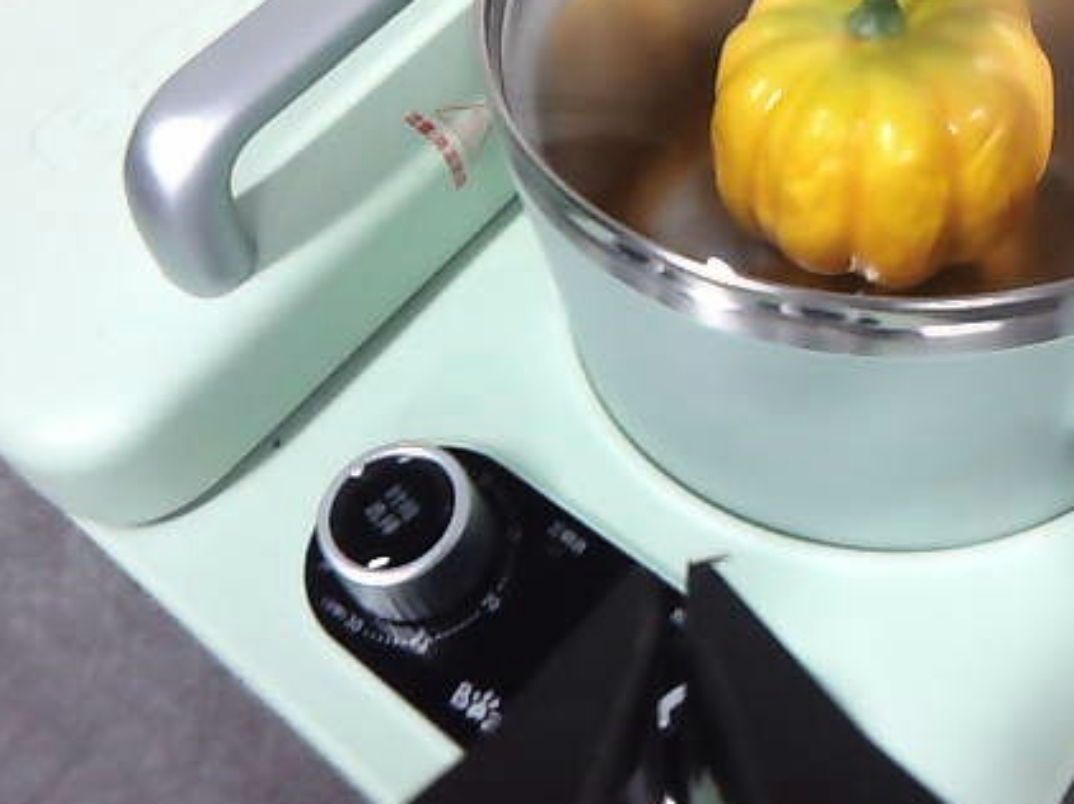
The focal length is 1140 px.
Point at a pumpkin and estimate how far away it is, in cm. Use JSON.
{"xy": [881, 118], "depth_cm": 24.6}
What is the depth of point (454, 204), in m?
0.290
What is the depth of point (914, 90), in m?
0.247
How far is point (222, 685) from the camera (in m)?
0.302
